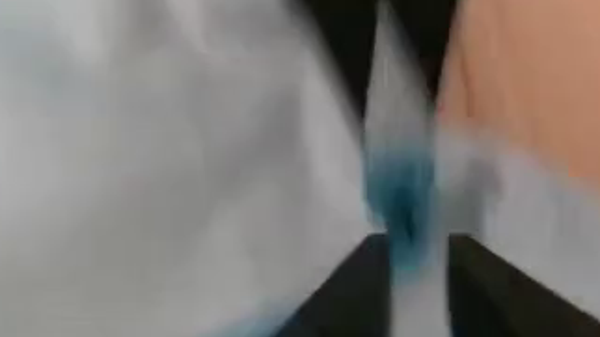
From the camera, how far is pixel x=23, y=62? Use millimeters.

160 mm

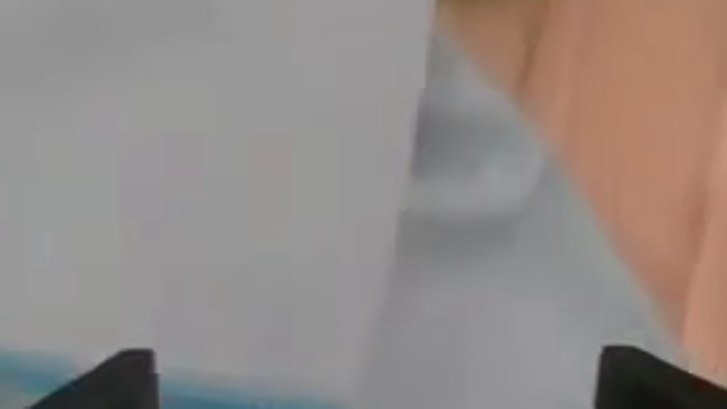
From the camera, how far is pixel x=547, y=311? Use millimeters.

224 mm

